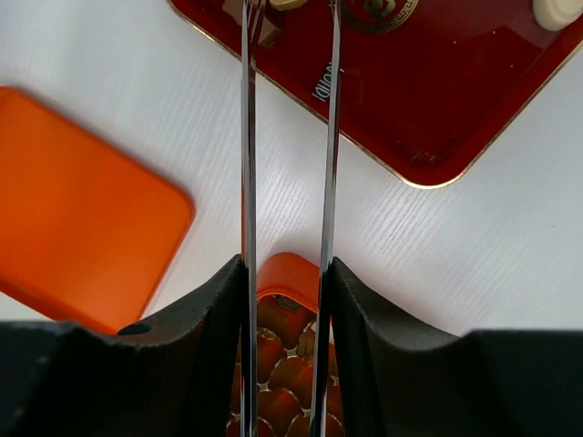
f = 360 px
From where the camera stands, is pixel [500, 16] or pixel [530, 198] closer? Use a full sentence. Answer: In this photo, of pixel [500, 16] and pixel [530, 198], the one closer to the camera is pixel [500, 16].
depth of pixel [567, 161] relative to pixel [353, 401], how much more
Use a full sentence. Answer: The depth gap between pixel [353, 401] and the farther pixel [567, 161] is 17.0 centimeters.
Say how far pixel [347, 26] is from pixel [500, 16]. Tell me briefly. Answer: The estimated distance from pixel [500, 16] to pixel [347, 26] is 9.5 centimeters.
